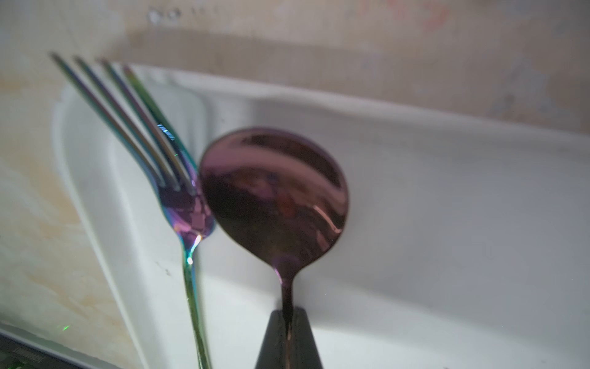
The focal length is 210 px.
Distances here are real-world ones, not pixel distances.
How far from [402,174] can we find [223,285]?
3.31 inches

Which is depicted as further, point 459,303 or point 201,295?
point 201,295

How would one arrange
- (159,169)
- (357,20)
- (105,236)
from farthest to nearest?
(105,236), (159,169), (357,20)

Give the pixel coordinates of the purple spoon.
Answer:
(274, 198)

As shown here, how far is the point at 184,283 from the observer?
9.7 cm

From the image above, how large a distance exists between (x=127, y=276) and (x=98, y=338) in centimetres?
11.0

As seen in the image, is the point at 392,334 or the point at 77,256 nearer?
the point at 392,334

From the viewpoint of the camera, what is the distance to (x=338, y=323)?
88 millimetres

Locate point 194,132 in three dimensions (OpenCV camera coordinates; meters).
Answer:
(-0.029, -0.016, 0.061)

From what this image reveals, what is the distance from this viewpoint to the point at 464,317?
71 millimetres

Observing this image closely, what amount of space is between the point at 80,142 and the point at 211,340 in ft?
0.361

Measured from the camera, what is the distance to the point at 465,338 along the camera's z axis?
75mm

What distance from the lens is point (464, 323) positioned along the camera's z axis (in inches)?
2.85

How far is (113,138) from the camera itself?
0.220 ft

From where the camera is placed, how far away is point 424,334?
7.9cm

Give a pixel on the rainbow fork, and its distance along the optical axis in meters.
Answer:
(188,211), 0.070 meters

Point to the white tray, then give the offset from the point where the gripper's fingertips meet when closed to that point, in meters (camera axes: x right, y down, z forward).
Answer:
(446, 191), offset (0.040, -0.050, -0.042)

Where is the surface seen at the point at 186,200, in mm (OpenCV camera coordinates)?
(-35, 3, 68)

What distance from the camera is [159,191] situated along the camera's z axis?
0.222 feet

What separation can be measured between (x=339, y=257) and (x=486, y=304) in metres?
0.049
